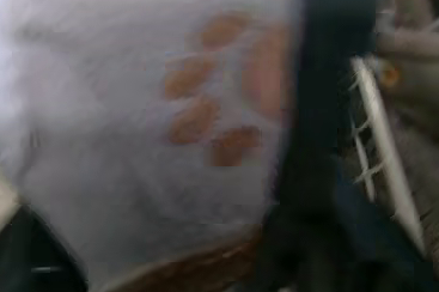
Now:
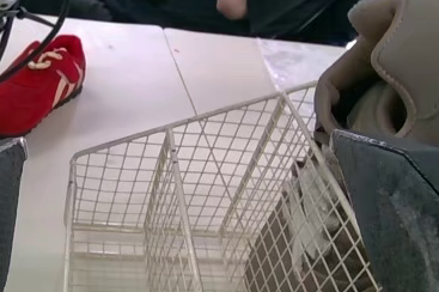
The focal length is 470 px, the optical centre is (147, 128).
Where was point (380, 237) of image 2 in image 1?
on the gripper
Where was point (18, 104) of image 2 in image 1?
out of view
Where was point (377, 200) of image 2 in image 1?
on the gripper
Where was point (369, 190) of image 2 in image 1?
on the gripper
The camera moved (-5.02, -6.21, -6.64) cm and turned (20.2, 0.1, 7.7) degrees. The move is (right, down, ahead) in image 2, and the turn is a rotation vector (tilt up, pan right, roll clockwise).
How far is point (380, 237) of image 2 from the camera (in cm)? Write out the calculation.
Match in image 1: it moves with the camera, so can't triangulate
Estimated depth ≈ 8.3 cm
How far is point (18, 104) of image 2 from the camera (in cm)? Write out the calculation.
Match in image 1: out of view, so can't triangulate
Estimated depth ≈ 47.7 cm
